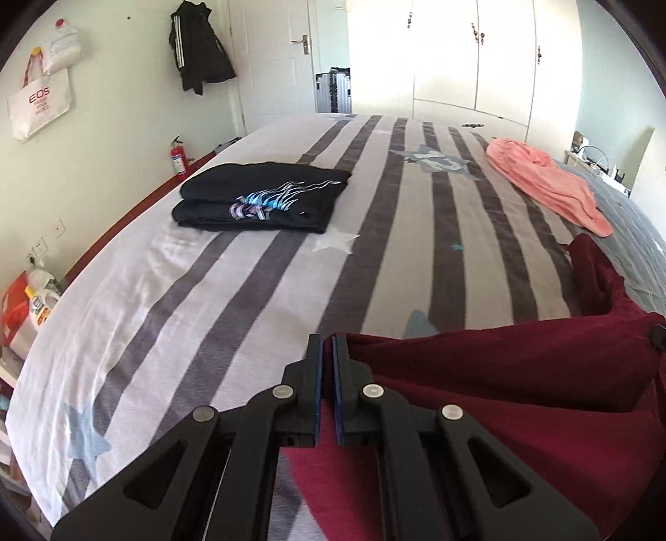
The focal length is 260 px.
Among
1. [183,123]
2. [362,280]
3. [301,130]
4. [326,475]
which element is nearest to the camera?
[326,475]

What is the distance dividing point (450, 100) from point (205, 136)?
6.548 feet

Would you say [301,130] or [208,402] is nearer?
[208,402]

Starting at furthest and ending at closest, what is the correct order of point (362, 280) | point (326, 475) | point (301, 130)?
point (301, 130)
point (362, 280)
point (326, 475)

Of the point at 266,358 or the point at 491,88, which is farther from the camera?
the point at 491,88

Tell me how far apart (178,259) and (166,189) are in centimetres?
173.8

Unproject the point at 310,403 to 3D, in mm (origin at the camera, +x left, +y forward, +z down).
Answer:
(5, 74, 42)

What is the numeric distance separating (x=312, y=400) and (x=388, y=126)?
34.81 inches

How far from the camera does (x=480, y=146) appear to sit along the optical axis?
0.64 m

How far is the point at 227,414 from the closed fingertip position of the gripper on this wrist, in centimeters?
7.0

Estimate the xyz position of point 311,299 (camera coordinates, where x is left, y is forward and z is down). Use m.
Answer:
(0.015, 0.259, 0.027)

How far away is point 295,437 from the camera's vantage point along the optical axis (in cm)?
6.5

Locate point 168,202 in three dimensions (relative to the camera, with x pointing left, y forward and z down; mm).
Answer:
(342, 465, -152)

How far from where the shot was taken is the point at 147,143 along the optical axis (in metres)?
1.35

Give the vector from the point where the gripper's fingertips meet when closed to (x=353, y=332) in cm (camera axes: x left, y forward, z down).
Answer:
(-2.5, 9.8, 2.0)

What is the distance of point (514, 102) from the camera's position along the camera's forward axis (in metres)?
0.98

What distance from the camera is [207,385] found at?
194 mm

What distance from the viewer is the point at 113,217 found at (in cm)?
127.1

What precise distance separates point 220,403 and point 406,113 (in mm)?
1688

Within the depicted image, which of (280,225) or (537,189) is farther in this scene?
(537,189)

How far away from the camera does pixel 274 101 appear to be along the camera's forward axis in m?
1.97

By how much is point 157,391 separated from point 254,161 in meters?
0.55

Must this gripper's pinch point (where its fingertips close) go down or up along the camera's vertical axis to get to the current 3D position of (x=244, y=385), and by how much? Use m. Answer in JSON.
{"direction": "down", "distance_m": 0.061}

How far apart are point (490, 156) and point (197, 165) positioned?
2.12 metres

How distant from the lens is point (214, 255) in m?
0.32

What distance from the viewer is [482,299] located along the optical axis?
0.24 metres

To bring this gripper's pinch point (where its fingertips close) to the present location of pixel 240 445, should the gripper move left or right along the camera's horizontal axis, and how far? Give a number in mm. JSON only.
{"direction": "left", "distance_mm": 22}
